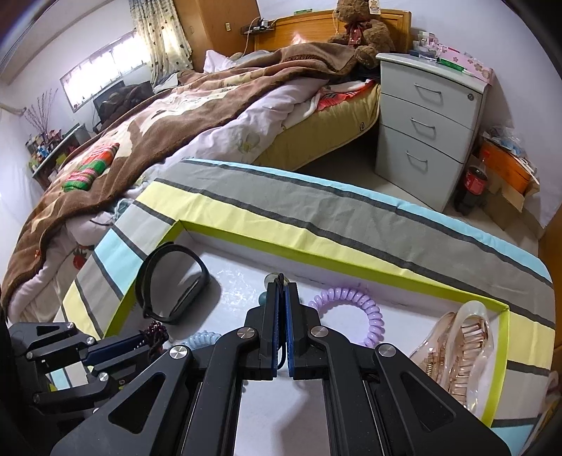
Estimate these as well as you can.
Q: Depth estimate for the point at <197, 339>, please. Measure in millimetres.
A: approximately 134 mm
Q: Tell me how far it is between the point at <118, 169> and the point at <197, 339>. Measure in millimetres.
A: approximately 626 mm
Q: distance from camera to the point at <373, 332>? Measure in millimetres.
A: approximately 120 mm
Q: What's farther from the viewpoint: the point at <380, 347> or the point at <241, 212>?
A: the point at <241, 212>
Q: From the camera, how far is the point at <118, 169>? Measure in millimetres.
A: approximately 497 mm
Q: From the camera's point of view, which is nearer: the point at <286, 119> or the point at <365, 131>?
A: the point at <286, 119>
